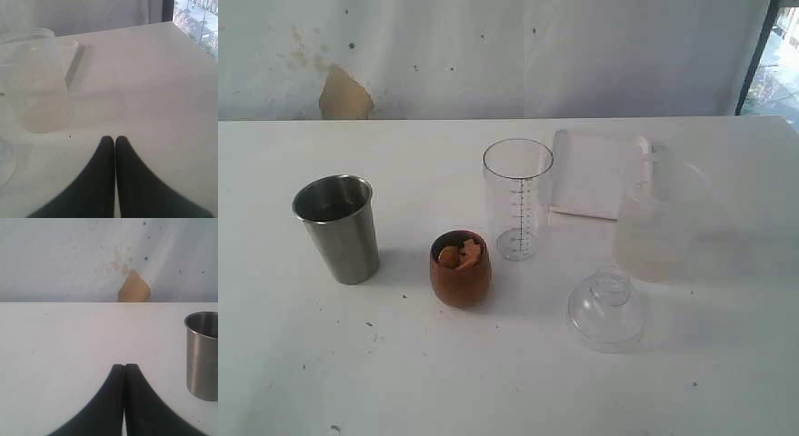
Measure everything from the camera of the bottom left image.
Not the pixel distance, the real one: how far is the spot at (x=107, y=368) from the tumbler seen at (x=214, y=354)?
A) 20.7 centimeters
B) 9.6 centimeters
A) 20.7 centimeters
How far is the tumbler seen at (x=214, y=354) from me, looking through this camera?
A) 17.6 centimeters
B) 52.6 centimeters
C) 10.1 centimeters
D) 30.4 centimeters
D) 30.4 centimeters
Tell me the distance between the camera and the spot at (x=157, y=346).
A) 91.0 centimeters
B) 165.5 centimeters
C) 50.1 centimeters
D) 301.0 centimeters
C) 50.1 centimeters
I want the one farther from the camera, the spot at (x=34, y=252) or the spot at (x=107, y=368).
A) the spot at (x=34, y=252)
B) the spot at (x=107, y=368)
A) the spot at (x=34, y=252)
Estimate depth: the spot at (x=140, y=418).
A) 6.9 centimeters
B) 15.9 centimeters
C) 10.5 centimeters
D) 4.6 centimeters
A) 6.9 centimeters
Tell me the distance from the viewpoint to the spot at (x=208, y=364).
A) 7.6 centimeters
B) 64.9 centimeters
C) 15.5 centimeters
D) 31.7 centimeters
D) 31.7 centimeters
